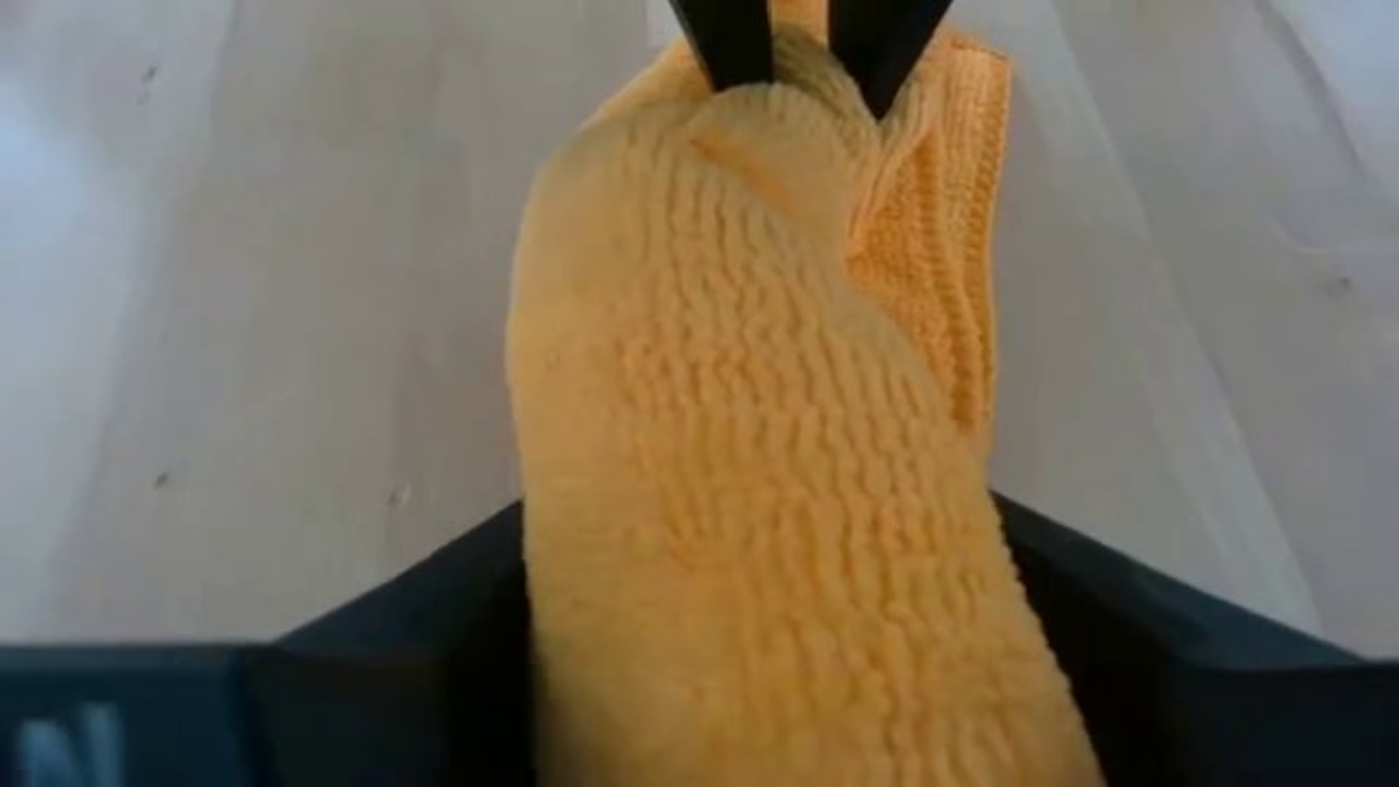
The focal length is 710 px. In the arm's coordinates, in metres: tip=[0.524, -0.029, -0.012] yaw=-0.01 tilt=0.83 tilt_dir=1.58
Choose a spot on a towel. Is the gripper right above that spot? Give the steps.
Towel: at (744, 503)
Where the gripper would land: (767, 516)
Gap right in the picture ≈ -0.006 m
Gap up in the picture ≈ -0.012 m
Picture right, in the arm's axes = (cos(yaw), sin(yaw)) = (cos(-0.01), sin(-0.01)) = (1.000, -0.010)
Picture up, in the arm's axes = (-sin(yaw), cos(yaw)) = (0.010, 1.000)
Move = gap right × picture right + gap up × picture up = -0.006 × (1.000, -0.010) + (-0.012) × (0.010, 1.000) = (-0.006, -0.012) m
New position = tip + move = (0.524, -0.029) + (-0.006, -0.012) = (0.518, -0.041) m
Length of the move = √((-0.006)² + (-0.012)²) = 0.013 m
Lined up (within 0.02 m)? 0.013 < 0.02, so yes
